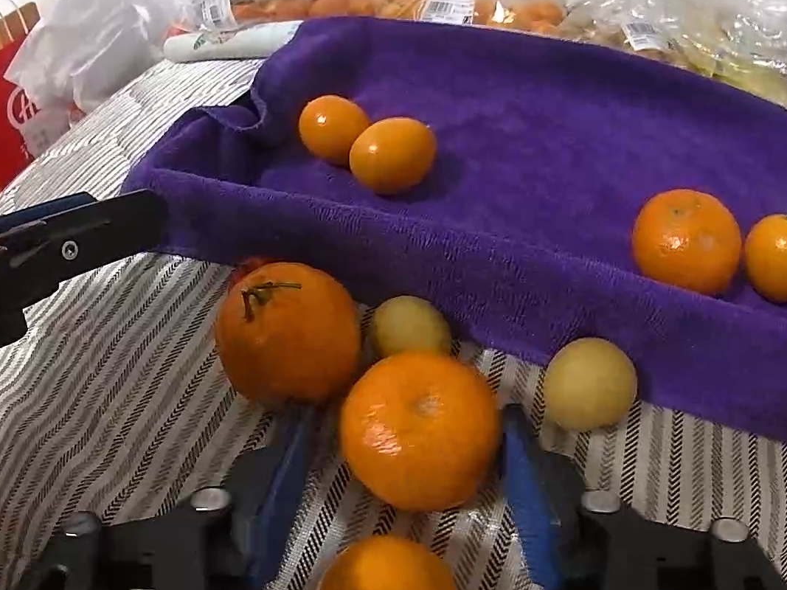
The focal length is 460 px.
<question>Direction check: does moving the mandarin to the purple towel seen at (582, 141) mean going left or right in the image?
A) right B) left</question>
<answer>A)</answer>
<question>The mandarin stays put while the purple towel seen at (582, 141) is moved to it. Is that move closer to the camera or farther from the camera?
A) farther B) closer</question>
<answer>B)</answer>
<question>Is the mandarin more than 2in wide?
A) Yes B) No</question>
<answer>B)</answer>
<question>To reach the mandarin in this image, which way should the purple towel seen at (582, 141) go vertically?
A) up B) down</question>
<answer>B)</answer>
